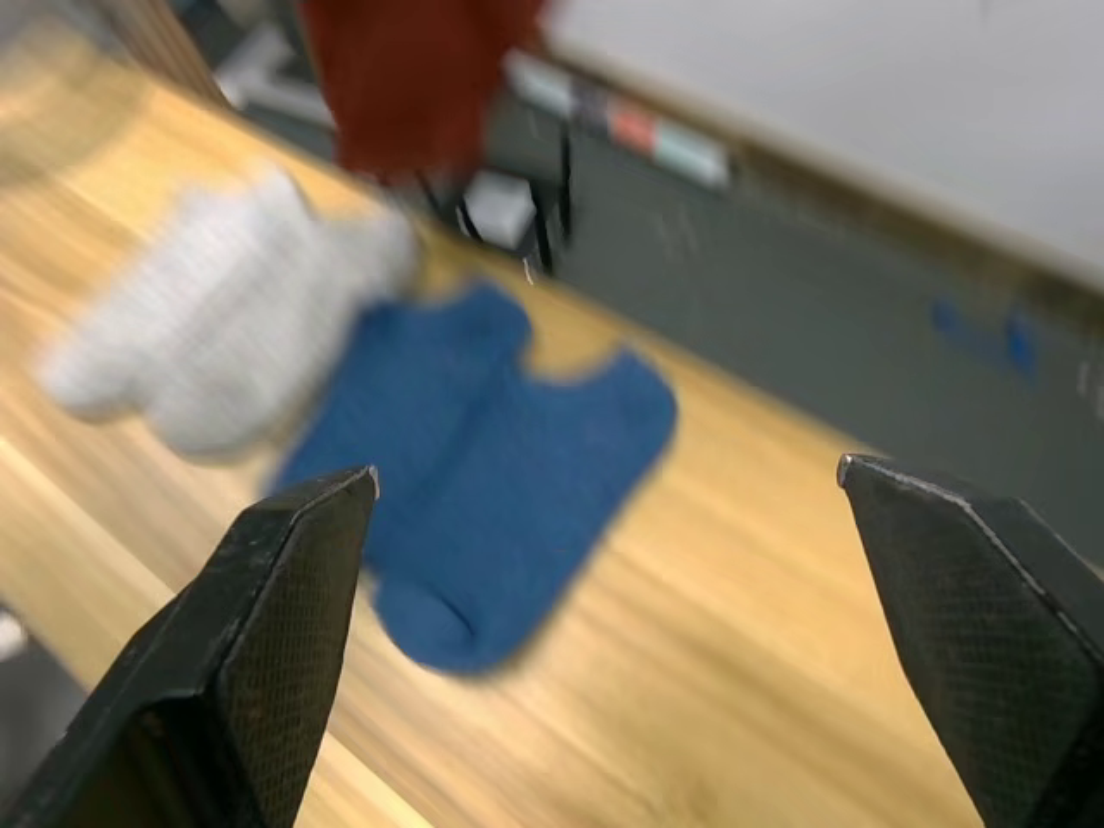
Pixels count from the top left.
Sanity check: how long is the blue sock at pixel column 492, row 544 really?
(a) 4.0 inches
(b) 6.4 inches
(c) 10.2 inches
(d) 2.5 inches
b
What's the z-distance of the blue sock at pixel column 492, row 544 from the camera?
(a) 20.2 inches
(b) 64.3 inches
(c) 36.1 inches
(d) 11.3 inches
d
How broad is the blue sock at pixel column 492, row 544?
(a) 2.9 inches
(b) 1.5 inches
a
